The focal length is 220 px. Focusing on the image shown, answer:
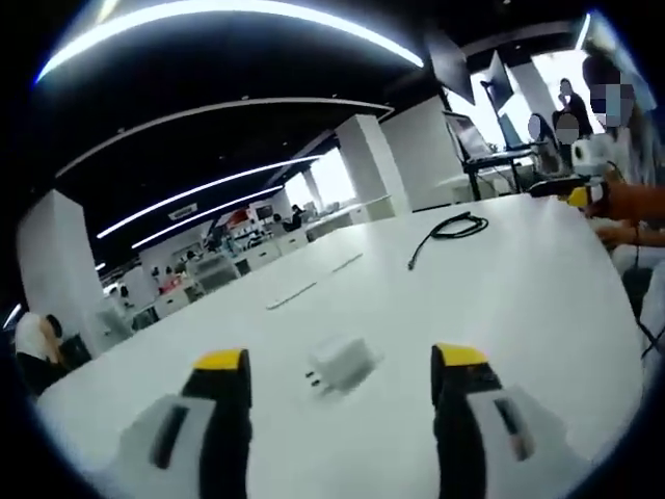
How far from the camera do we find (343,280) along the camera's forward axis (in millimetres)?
470

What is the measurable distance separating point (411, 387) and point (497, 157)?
884 millimetres

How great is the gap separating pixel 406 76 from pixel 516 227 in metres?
4.395

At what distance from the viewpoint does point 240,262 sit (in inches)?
90.98

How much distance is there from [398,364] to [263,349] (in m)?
0.207

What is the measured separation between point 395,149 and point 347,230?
4.684 metres

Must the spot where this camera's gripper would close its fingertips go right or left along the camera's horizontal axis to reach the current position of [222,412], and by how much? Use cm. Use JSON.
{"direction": "left", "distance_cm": 3.8}

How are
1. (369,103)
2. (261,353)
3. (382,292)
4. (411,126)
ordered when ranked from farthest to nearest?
1. (411,126)
2. (369,103)
3. (382,292)
4. (261,353)

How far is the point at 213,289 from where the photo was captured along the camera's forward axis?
1.880 meters

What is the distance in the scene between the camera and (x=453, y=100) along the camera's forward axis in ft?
10.771

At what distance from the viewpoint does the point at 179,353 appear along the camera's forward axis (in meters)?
0.348

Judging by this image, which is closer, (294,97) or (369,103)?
(294,97)

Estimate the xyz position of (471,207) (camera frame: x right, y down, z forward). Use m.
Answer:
(0.472, -0.145, 0.655)

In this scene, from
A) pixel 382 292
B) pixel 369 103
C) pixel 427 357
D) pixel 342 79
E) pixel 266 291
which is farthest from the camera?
pixel 369 103

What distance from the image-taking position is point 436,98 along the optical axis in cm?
360.0

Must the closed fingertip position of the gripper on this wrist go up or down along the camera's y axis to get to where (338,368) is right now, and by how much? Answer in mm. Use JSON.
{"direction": "down", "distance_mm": 59}

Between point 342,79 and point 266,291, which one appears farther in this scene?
point 342,79

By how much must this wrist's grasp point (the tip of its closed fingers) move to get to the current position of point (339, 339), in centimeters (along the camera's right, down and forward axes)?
(0.5, 3.7, 7.5)

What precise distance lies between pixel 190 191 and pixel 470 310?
5.339 meters

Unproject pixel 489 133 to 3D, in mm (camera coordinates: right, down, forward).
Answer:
(2996, -2254, 3050)

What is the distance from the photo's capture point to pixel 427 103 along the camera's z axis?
3824 mm

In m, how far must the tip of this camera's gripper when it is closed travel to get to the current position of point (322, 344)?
0.088

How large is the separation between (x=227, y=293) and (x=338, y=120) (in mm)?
4759

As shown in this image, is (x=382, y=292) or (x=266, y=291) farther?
(x=266, y=291)

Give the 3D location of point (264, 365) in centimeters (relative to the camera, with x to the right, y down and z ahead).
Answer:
(-9.7, 15.5, 25.1)

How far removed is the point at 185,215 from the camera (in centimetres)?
464.5

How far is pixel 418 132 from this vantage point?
4337mm
